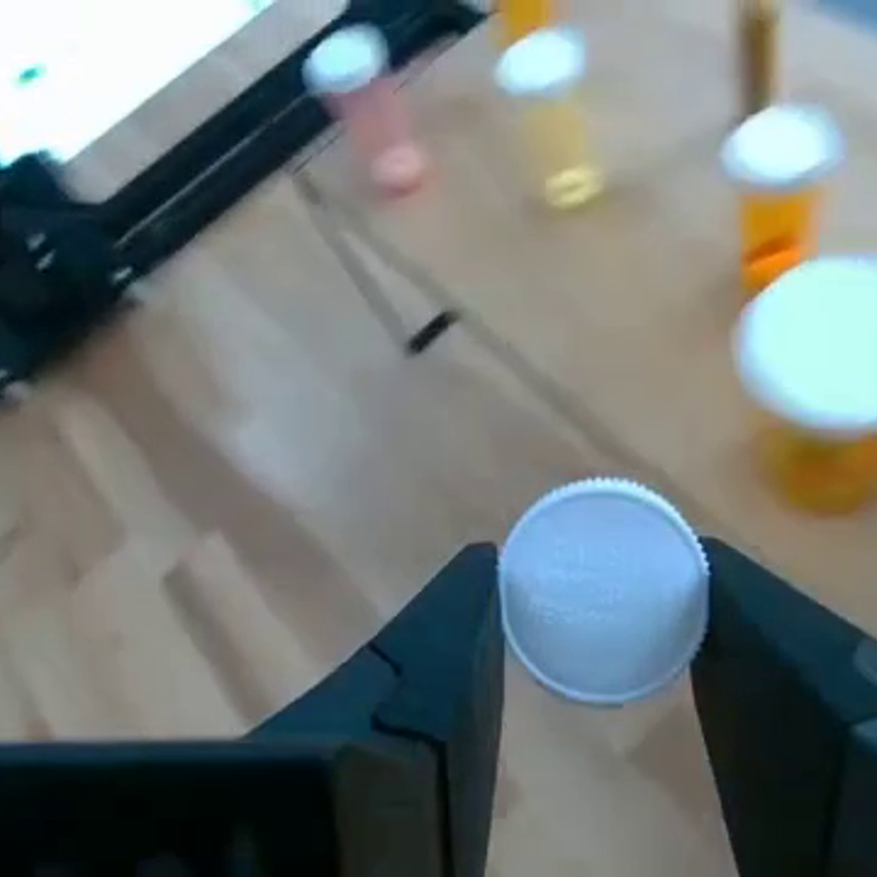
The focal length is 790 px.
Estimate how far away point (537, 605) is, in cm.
9.4
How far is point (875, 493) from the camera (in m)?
0.223
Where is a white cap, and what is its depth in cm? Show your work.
Pixel: (600, 573)
Edge pixels: (604, 481), (604, 702)
Span in the image = 702 − 481 = 221 px
True span ≈ 2.6 cm
Depth = focal length × true span / span in the image = 790 × 2.6 / 221 = 9.3 cm
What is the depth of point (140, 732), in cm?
41.0
